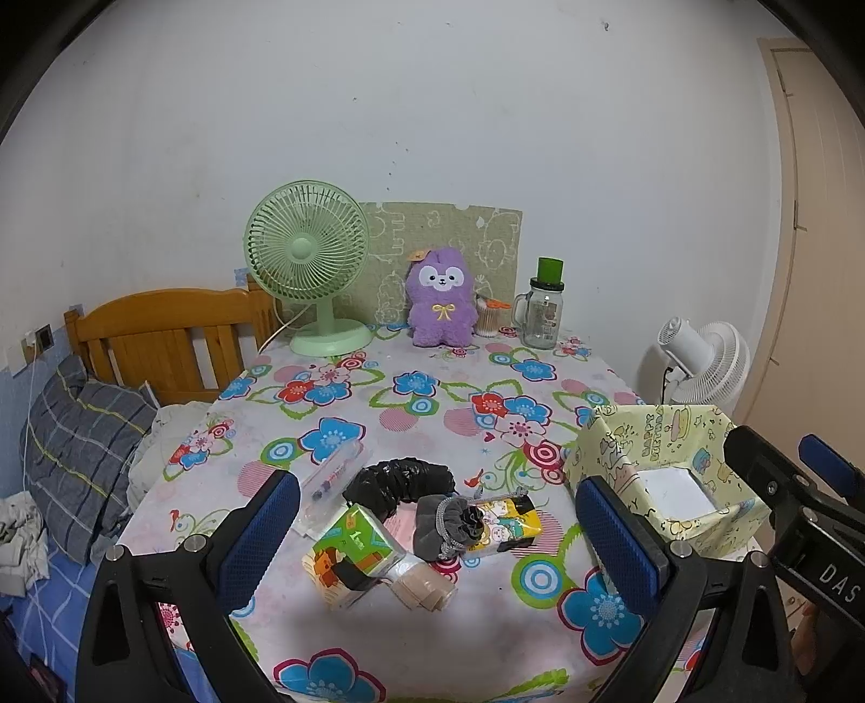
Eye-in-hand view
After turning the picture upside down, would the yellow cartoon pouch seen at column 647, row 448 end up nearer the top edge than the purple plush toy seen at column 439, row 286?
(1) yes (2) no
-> (1) yes
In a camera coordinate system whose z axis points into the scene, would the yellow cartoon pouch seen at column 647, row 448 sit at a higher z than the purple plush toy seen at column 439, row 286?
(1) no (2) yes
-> (1) no
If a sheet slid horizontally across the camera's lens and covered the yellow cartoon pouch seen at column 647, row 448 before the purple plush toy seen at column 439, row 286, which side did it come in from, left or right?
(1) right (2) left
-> (1) right
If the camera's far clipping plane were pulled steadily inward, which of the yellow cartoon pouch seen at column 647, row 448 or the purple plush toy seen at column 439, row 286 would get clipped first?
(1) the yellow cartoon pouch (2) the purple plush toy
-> (2) the purple plush toy
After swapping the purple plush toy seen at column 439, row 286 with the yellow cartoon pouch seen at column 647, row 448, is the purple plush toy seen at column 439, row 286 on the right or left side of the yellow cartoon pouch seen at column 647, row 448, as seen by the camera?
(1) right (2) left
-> (1) right
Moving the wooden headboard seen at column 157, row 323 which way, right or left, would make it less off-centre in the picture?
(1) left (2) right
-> (2) right
